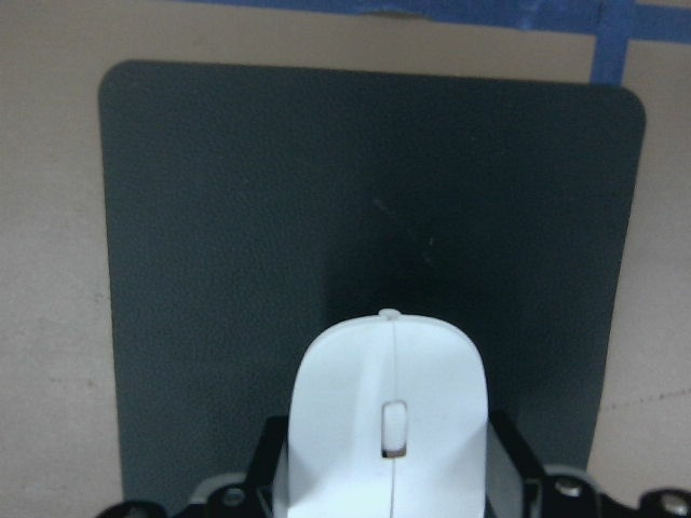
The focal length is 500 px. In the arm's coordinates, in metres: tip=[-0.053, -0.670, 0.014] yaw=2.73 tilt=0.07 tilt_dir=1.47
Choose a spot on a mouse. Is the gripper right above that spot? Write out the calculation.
Mouse: pixel (387, 441)
Going straight down, the gripper lands at: (385, 443)
Offset right in the image ≈ -0.002 m
Offset up in the image ≈ 0.012 m
Image right, in the arm's axes = (cos(yaw), sin(yaw)) = (cos(2.73), sin(2.73)) = (-0.916, 0.400)
Image up, in the arm's axes = (-sin(yaw), cos(yaw)) = (-0.400, -0.916)
Move = offset right * image right + offset up * image up = -0.002 * (-0.916, 0.400) + 0.012 * (-0.400, -0.916) = (-0.003, -0.012) m
New position = tip + move = (-0.053, -0.670) + (-0.003, -0.012) = (-0.056, -0.682) m
Length of the move = sqrt((-0.003)^2 + (-0.012)^2) = 0.012 m
Lined up (within 0.02 m)? 0.012 < 0.02, so yes
